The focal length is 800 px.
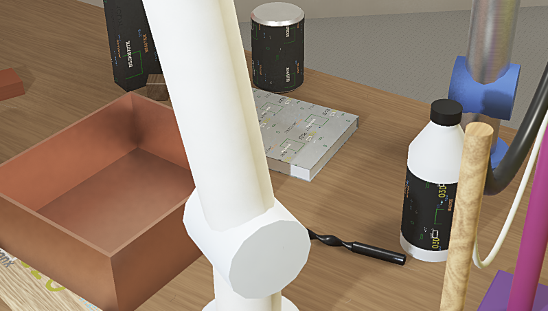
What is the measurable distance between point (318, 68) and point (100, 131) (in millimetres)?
2041

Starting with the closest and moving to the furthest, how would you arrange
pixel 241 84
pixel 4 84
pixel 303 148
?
1. pixel 241 84
2. pixel 303 148
3. pixel 4 84

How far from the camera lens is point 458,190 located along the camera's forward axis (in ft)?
1.348

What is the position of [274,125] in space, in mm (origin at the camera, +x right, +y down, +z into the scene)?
(0, -38, 1030)

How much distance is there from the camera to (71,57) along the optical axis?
123.8cm

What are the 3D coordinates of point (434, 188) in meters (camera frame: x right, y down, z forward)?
(0.157, 0.033, 0.786)

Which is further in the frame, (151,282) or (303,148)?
(303,148)

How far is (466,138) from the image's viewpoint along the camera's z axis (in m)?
0.393

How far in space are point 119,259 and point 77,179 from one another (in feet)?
0.787

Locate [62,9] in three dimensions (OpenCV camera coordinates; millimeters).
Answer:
(-367, -253, 1391)

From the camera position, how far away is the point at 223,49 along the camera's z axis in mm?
527

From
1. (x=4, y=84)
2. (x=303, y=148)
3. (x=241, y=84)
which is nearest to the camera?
(x=241, y=84)

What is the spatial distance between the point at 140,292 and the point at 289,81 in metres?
0.443

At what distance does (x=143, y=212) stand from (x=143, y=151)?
12.8 cm

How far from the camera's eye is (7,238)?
2.761 feet

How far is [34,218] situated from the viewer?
2.564 ft

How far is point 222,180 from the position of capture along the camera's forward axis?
0.588 meters

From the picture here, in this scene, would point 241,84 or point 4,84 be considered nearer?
point 241,84

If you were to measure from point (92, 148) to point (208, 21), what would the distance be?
1.584 ft

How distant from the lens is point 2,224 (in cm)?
83.3

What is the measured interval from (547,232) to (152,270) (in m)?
0.369

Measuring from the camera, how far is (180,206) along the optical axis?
31.09 inches

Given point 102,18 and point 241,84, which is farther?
point 102,18
